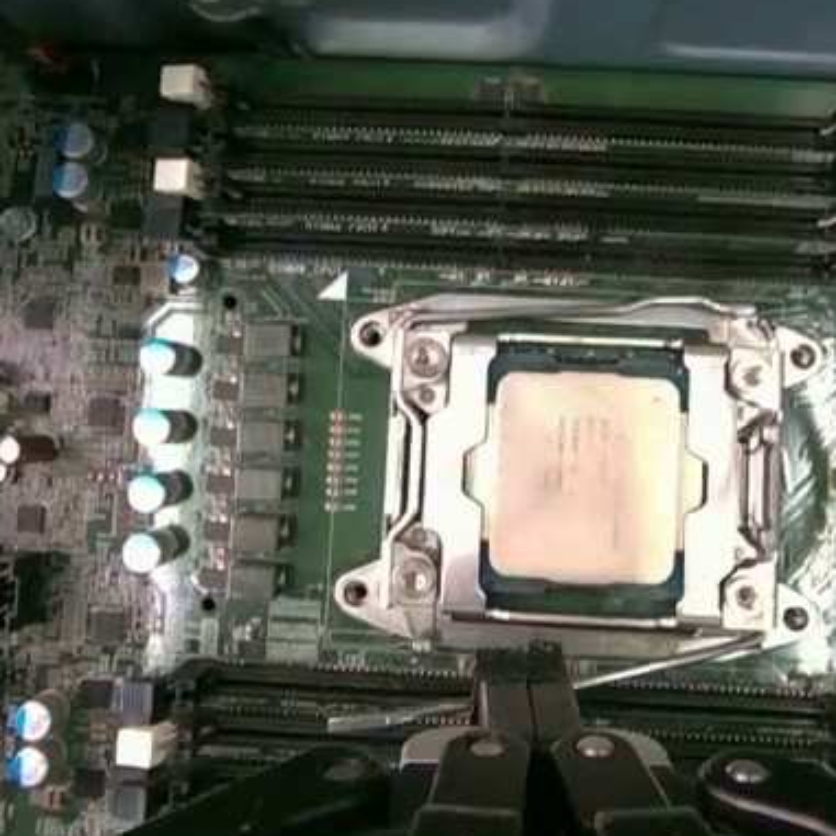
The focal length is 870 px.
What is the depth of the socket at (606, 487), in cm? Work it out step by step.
Actual span: about 8.3 cm
Edges: (386, 484), (779, 491)
Span in pixels = sqrt((779 - 386)^2 + (491 - 484)^2) = 393 px
Depth = focal length * actual span / span in pixels = 870 * 8.3 / 393 = 18.4 cm
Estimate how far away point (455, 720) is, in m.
0.18
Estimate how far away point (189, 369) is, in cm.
19.0
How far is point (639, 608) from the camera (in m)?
0.18
